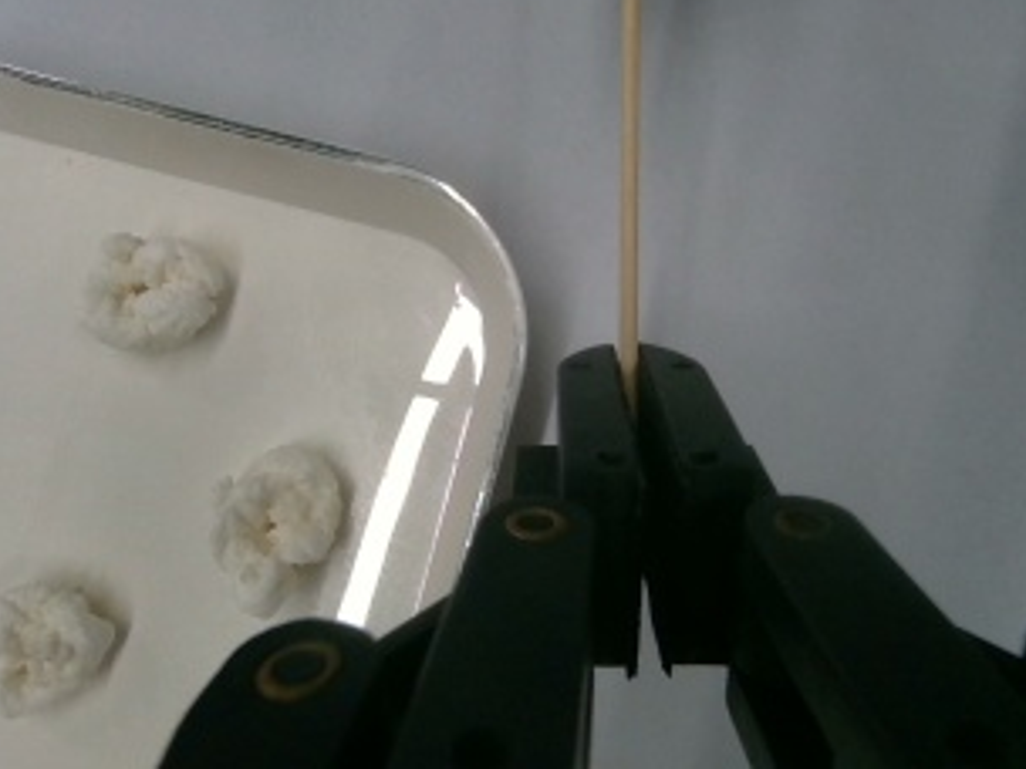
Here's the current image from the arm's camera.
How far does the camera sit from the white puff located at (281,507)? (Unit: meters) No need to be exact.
about 0.13 m
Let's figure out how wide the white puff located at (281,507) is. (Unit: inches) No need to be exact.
about 1 in
